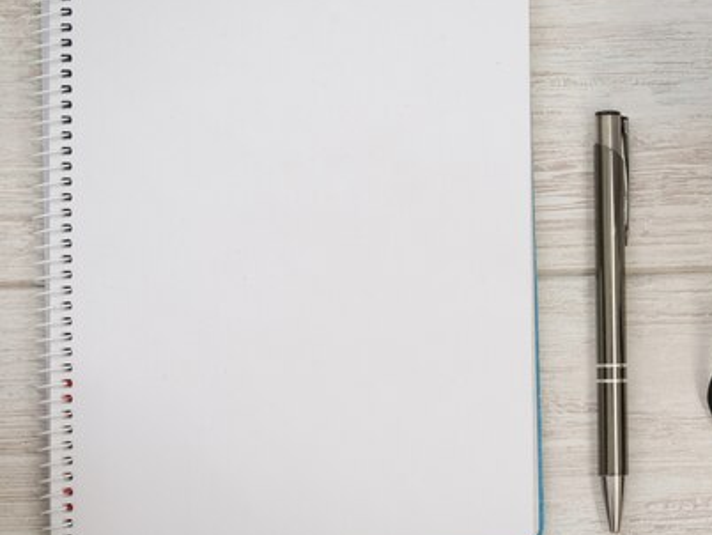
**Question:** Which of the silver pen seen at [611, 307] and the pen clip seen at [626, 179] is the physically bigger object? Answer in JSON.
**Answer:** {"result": "silver pen"}

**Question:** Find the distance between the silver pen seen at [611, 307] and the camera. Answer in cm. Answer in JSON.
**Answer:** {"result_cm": 57.1}

